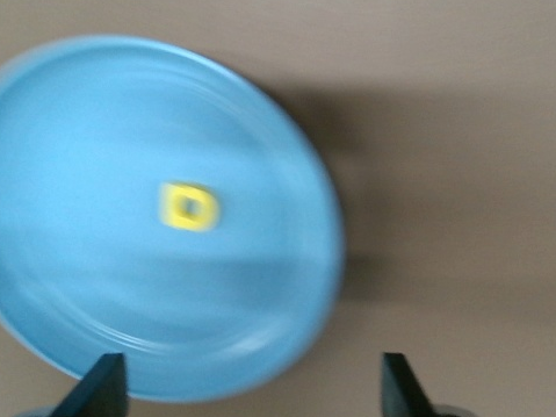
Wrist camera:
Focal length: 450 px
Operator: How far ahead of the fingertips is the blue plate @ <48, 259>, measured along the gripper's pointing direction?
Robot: about 3.5 inches
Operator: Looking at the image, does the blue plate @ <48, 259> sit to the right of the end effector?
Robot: nope
